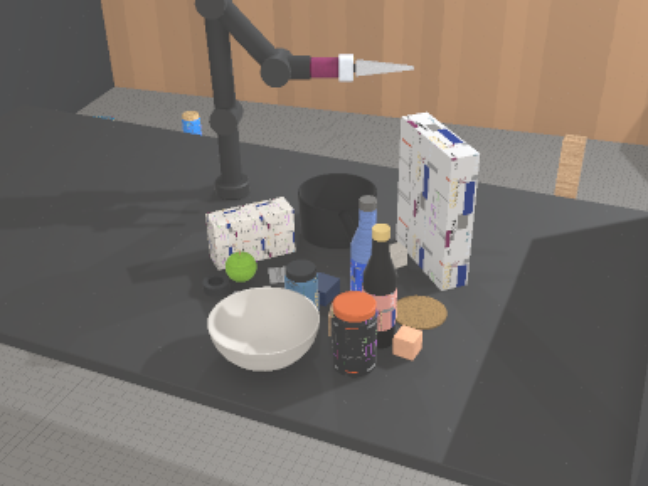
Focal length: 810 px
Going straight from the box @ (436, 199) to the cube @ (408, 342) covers 1.0 ft.
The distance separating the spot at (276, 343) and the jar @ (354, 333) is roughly 0.6 ft.
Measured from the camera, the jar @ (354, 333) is 4.3 ft away.
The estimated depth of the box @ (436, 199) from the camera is 5.0 ft.
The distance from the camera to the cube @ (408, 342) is 4.6 ft.
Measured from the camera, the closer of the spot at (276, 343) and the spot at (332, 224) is the spot at (276, 343).
